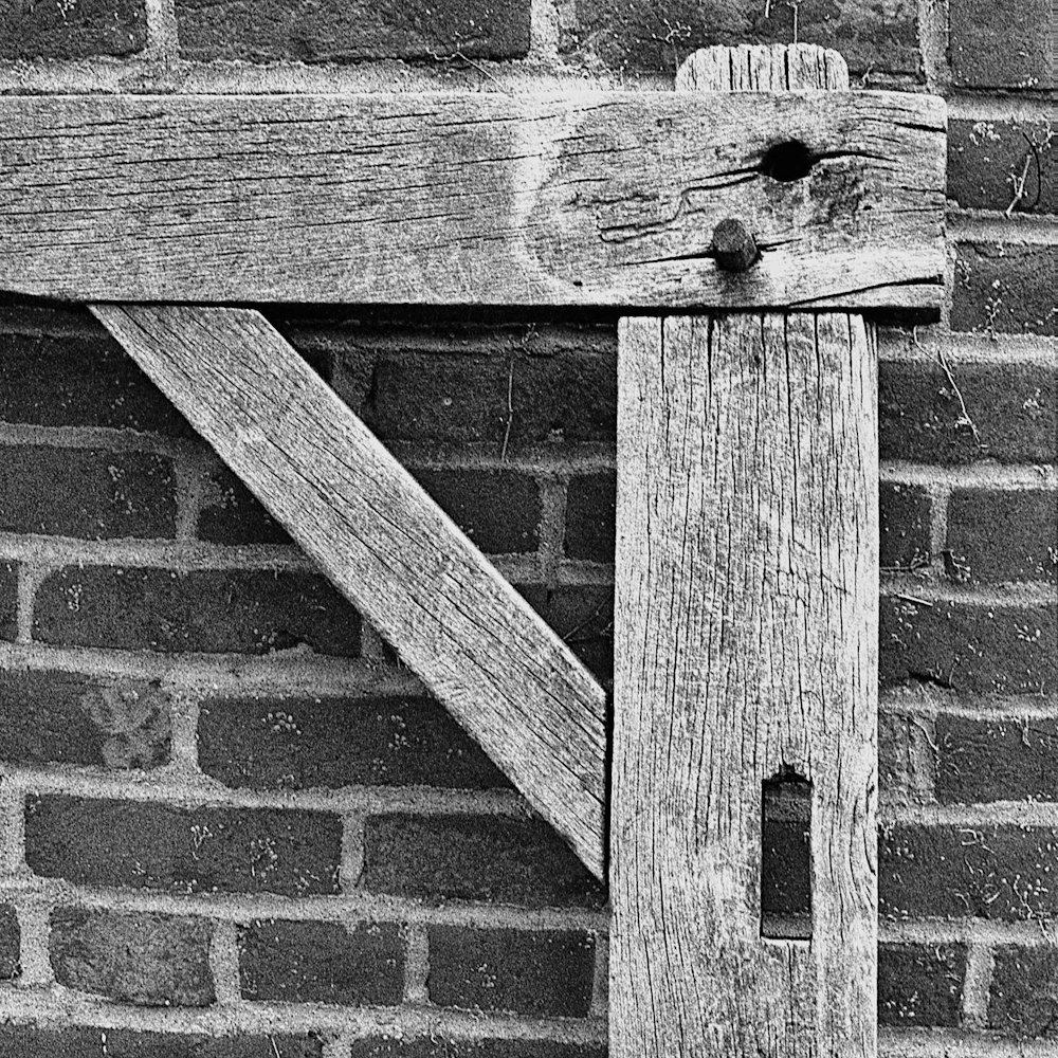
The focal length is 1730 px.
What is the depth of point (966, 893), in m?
1.178
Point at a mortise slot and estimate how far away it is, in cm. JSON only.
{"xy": [786, 857], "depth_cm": 115.0}
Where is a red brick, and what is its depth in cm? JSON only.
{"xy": [195, 610], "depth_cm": 120.4}
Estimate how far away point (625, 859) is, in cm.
99.9
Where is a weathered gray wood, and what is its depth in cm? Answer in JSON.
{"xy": [384, 550], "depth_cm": 102.0}
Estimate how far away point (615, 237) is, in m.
0.982
